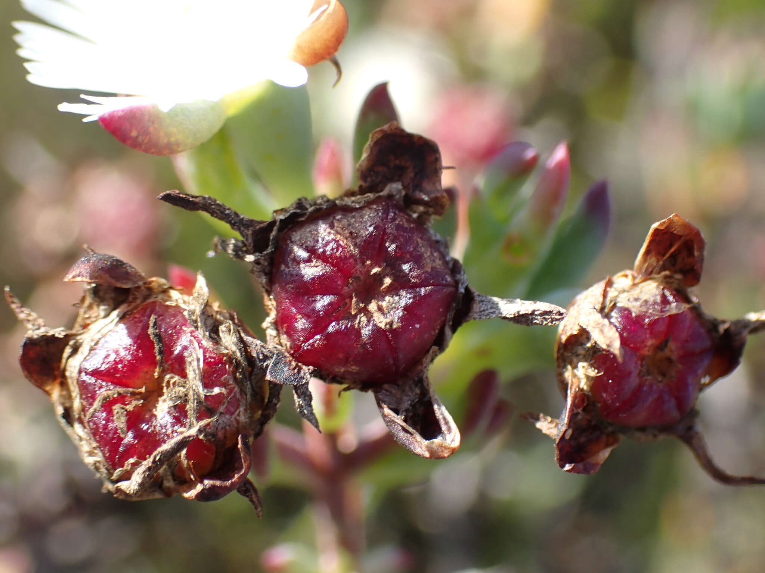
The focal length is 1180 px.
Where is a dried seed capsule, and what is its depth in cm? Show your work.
Position in the image: (371, 284)
Edges: (316, 199), (457, 446)
Span in pixels = √((457 - 316)² + (446 - 199)²) = 284 px
Physical span ≈ 1.2 cm
Depth = focal length · physical span / span in pixels = 1180 · 1.2 / 284 = 5.0 cm
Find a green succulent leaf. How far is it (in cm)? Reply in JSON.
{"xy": [274, 138], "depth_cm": 6.0}
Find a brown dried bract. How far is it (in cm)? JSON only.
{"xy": [672, 251], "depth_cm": 5.1}
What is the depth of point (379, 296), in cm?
4.9
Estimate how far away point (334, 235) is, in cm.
5.0
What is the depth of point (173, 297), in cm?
5.0
